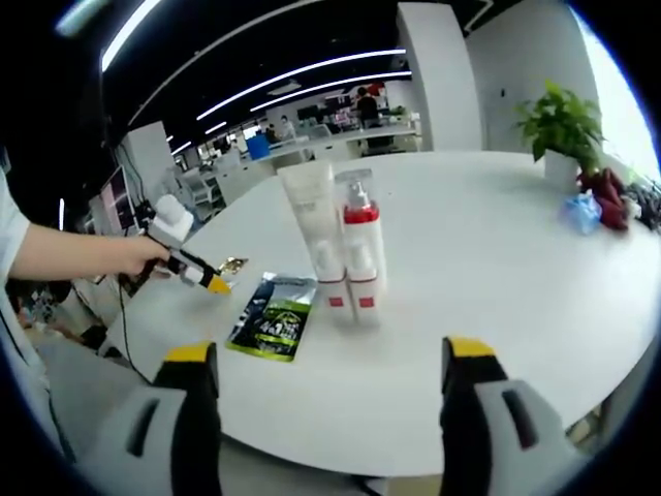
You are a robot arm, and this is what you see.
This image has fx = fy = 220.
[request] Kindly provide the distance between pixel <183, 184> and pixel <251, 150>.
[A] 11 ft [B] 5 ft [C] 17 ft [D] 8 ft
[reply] [B] 5 ft
